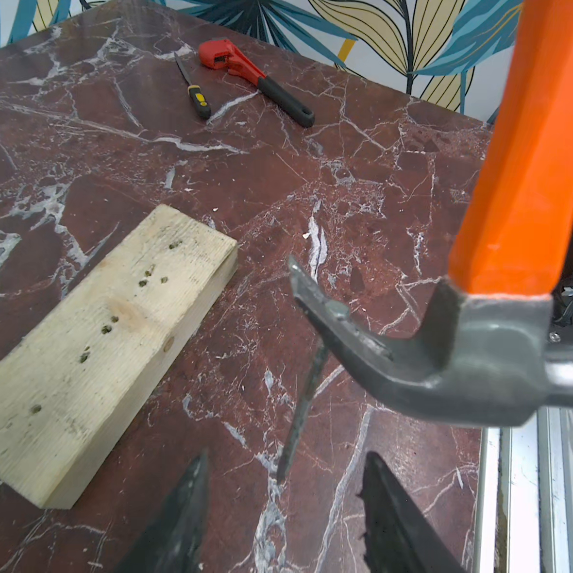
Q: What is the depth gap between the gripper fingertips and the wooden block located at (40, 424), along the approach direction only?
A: 2.9 in forward.
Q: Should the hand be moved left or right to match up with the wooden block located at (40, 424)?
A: Looks like left.
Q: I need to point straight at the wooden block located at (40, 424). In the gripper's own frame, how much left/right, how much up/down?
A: You'd move 5.6 in left and 2.7 in down.
